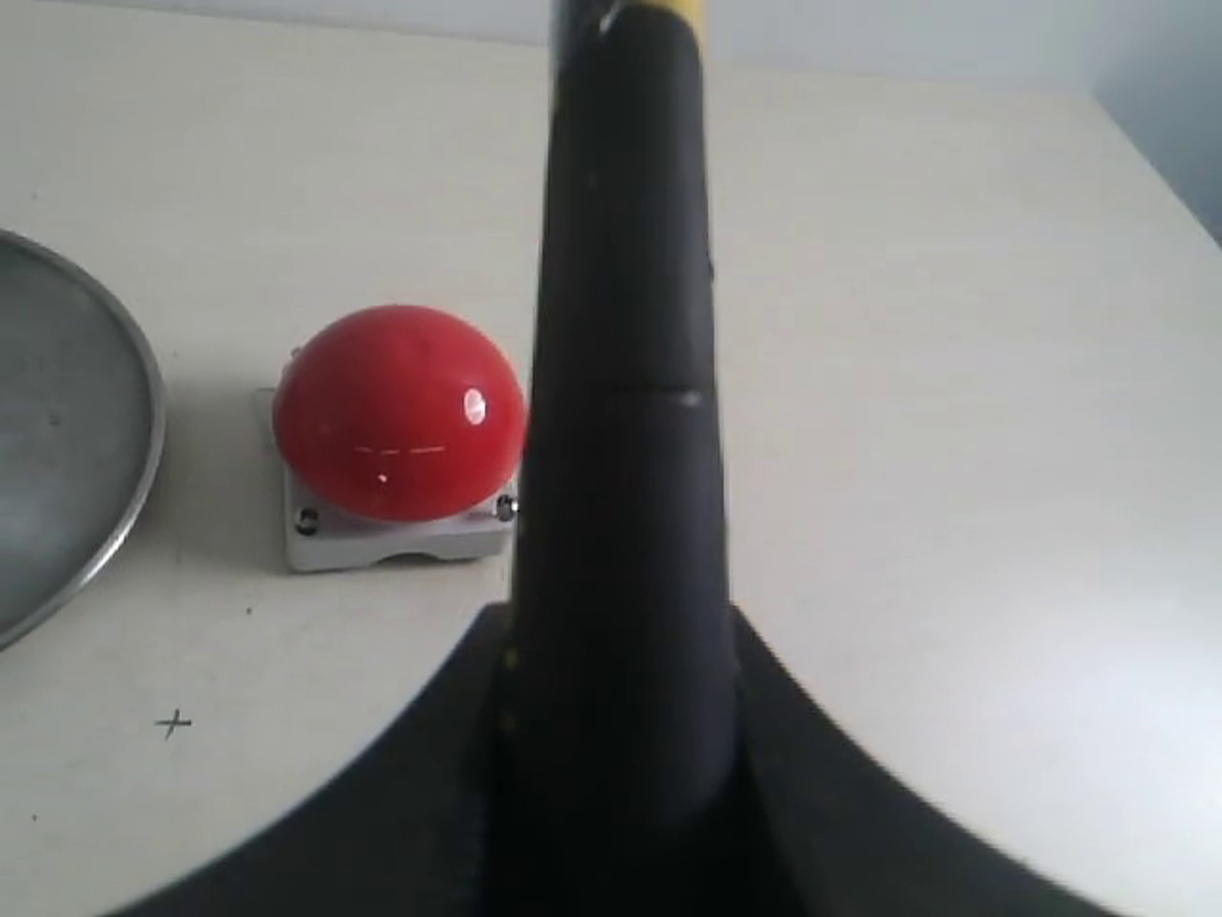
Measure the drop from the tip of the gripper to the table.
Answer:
About 22.1 centimeters
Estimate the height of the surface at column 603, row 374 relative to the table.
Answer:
About 26.5 centimeters
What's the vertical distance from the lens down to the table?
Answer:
About 33.0 centimeters
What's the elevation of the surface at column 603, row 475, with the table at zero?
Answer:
About 26.3 centimeters
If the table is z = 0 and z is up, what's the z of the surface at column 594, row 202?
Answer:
About 26.9 centimeters
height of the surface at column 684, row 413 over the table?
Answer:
About 26.6 centimeters
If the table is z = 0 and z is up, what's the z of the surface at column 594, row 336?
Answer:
About 26.6 centimeters
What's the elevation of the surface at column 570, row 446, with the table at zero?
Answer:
About 26.2 centimeters
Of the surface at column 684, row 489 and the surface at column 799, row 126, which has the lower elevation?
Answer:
The surface at column 799, row 126
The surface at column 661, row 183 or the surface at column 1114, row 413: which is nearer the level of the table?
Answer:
The surface at column 1114, row 413
